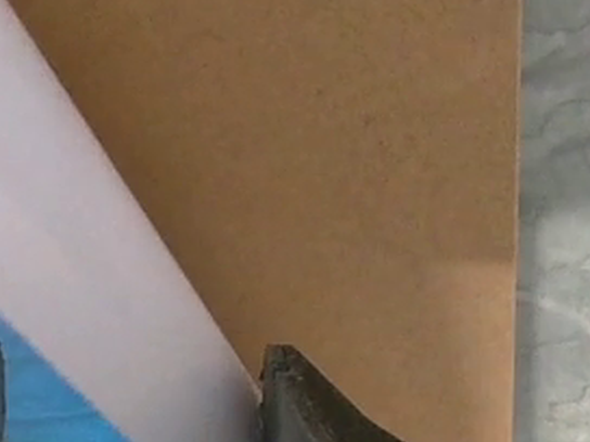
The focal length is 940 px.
* **the brown backing board seen at [270, 9] camera depth:** 15 cm
* **point [107, 252] depth estimate:** 13 cm
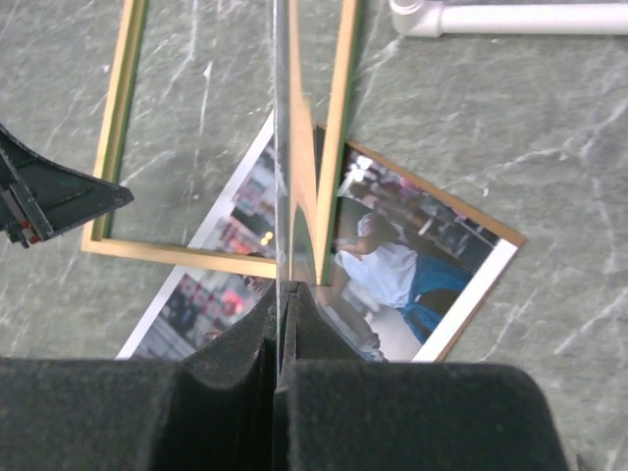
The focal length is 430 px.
* **point [613, 129] camera depth:** 38 cm
* **point [308, 340] depth estimate:** 9 cm
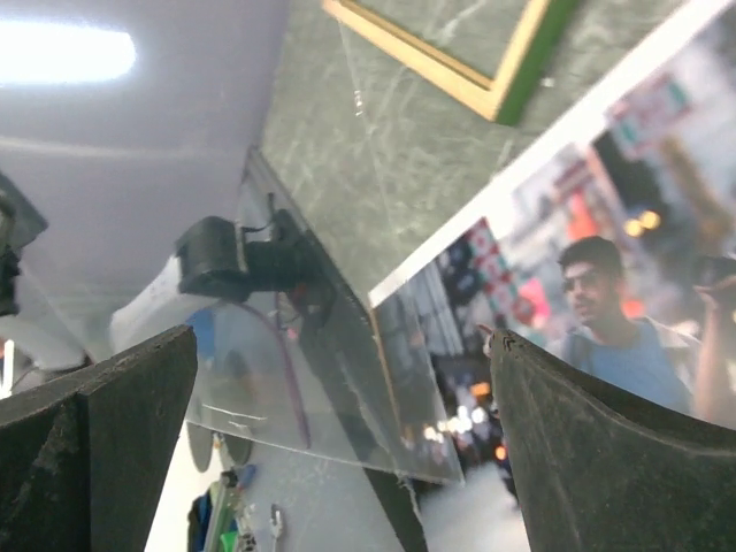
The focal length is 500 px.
* **point [168, 232] camera depth:** 86 cm
* **point [574, 35] depth estimate:** 30 cm
